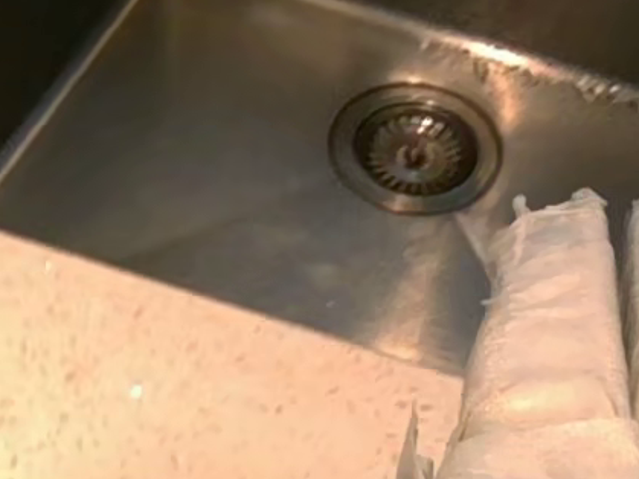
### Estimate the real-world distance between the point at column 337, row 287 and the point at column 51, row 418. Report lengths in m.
It comes to 0.316 meters.

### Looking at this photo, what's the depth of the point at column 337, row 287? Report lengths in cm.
That's 63.1 centimeters.

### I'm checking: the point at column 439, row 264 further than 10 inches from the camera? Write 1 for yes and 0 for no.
1

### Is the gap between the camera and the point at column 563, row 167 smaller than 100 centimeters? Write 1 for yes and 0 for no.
1

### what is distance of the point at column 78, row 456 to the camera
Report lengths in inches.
Estimated at 12.7 inches.

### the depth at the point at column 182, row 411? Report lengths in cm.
Maybe 33.1 centimeters.

